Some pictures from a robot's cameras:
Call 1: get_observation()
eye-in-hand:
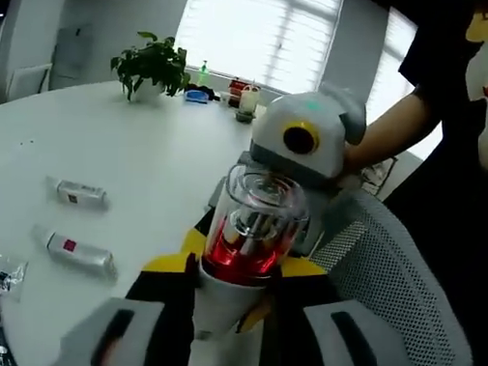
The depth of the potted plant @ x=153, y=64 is twenty-seven inches.
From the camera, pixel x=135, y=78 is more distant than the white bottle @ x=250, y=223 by twenty-four inches.
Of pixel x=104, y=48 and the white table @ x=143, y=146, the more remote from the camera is pixel x=104, y=48.
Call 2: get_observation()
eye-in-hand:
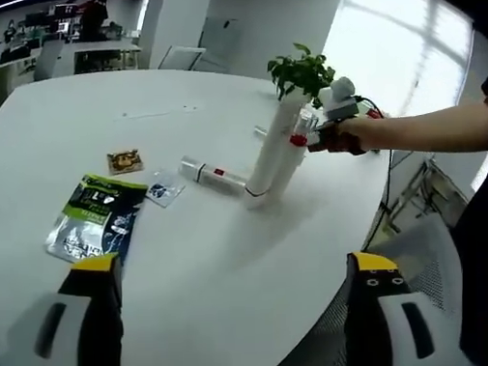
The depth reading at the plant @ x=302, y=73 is thirty-three inches.
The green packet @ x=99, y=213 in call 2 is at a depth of nine inches.
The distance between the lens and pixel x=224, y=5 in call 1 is sixty-seven inches.
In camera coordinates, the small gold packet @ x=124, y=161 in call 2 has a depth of thirteen inches.
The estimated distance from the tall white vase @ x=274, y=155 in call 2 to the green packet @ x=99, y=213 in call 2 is ten inches.
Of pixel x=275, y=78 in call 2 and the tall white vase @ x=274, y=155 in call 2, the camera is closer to the tall white vase @ x=274, y=155 in call 2.
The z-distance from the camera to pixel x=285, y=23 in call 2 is eighty-four inches.
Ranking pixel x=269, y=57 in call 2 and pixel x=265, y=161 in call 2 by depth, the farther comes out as pixel x=269, y=57 in call 2.
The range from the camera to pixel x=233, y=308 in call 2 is eight inches.
